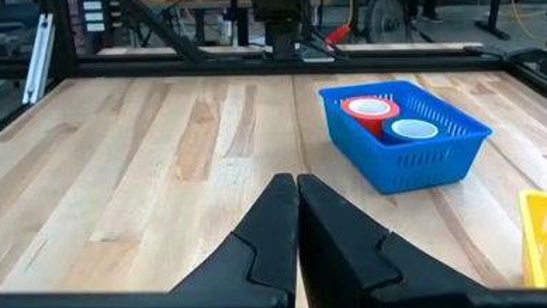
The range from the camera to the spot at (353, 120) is 17.8 in.
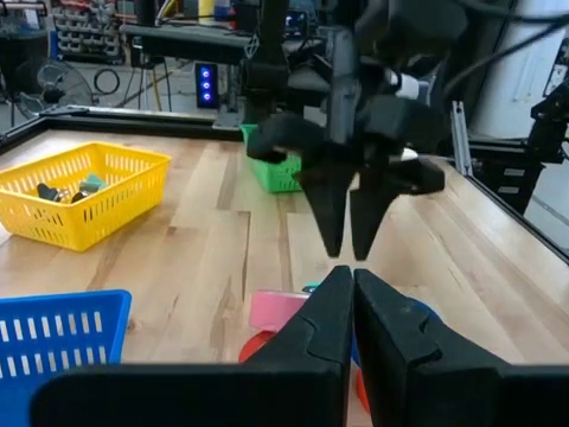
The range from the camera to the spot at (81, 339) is 9.9 in.
